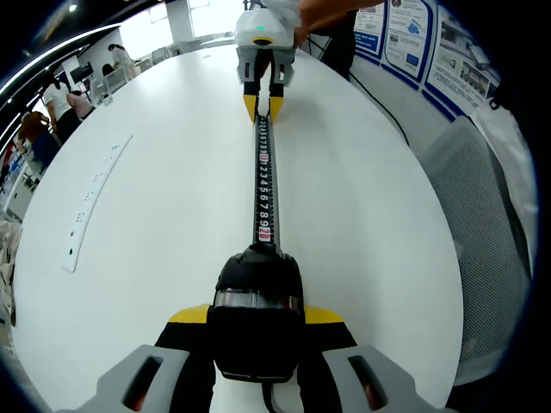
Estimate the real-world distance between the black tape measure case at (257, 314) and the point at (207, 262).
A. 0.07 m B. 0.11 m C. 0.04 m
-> B
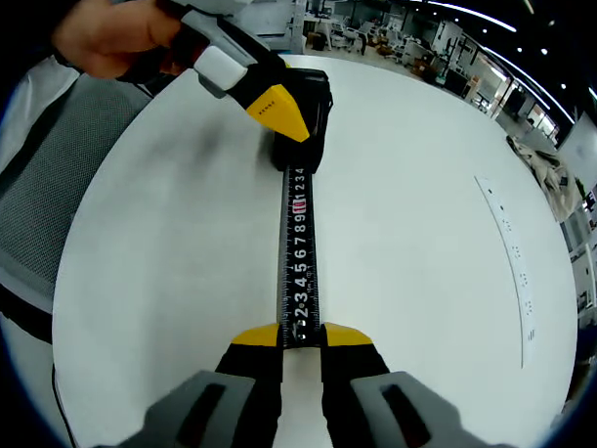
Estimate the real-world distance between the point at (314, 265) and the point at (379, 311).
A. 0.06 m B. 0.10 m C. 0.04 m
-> A
